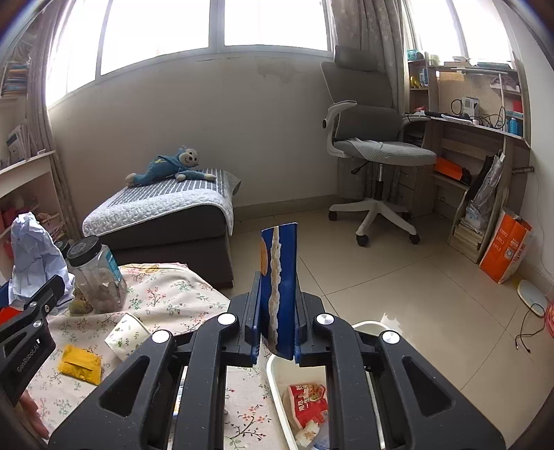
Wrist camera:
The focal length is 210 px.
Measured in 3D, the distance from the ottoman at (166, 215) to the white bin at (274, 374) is 519 millimetres.
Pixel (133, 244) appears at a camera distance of 597 millimetres.
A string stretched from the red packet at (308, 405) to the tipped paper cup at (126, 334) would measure 387 millimetres.
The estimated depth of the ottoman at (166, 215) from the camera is 579 millimetres.
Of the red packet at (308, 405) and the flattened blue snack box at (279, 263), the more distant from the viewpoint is the red packet.
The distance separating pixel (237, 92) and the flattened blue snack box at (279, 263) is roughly 1219 millimetres.
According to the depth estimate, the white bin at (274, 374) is 267 millimetres from the camera.
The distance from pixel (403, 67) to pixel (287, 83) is 802 millimetres.
